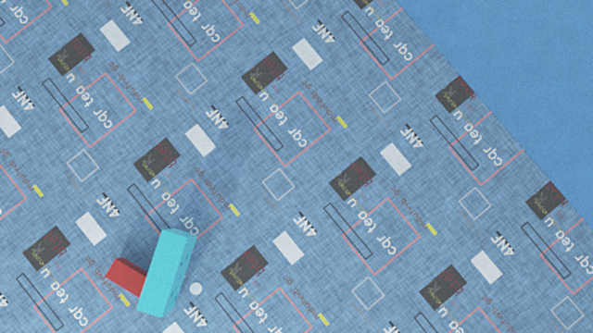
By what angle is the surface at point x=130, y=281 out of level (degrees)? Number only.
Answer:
0
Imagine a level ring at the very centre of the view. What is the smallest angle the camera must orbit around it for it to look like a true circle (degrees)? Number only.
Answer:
5
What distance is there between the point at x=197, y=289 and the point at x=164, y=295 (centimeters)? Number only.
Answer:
11.2
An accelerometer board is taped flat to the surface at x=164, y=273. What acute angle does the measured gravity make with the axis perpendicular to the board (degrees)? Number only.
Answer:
0
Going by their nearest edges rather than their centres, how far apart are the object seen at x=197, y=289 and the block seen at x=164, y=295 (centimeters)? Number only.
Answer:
1.6
